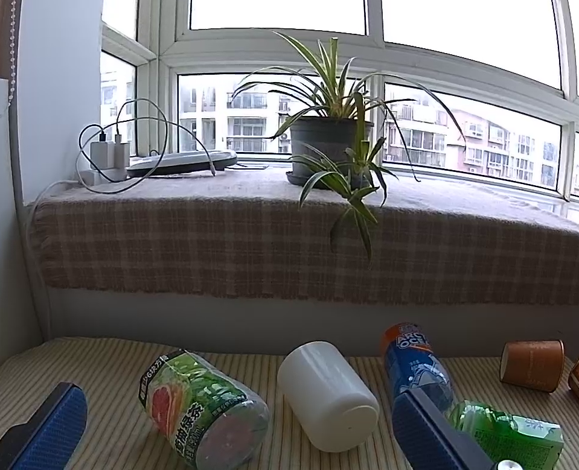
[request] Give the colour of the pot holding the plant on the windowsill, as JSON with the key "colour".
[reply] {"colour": "black"}
[request] Tell me the distance from the viewpoint to pixel (116, 467).
[reply] 24.3 cm
[request] Distance of the green-labelled bottle at (205, 412) from camera < 35 cm? Yes or no?
[reply] yes
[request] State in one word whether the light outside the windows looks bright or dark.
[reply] Bright
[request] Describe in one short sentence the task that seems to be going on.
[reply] A gripper seems to be about to pick up one of the containers lying on the striped surface.
